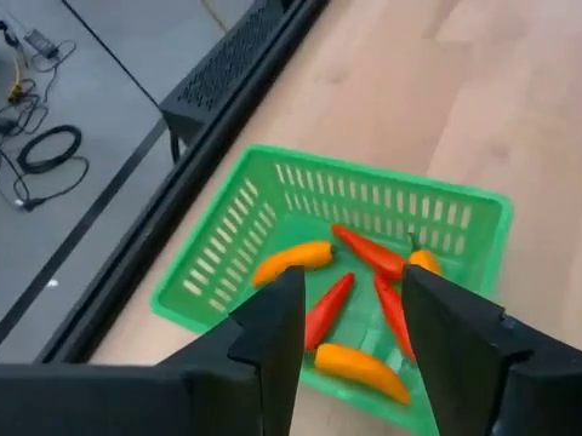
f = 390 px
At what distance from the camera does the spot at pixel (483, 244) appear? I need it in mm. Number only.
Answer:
192
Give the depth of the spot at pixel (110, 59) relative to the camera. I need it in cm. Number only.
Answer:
221.1
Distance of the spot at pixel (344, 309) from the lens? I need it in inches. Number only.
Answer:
8.9
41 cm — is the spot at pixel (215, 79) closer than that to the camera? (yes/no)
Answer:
No.
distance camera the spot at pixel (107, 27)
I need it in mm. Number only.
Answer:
2417
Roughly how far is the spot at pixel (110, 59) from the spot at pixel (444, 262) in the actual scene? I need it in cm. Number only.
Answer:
242.7
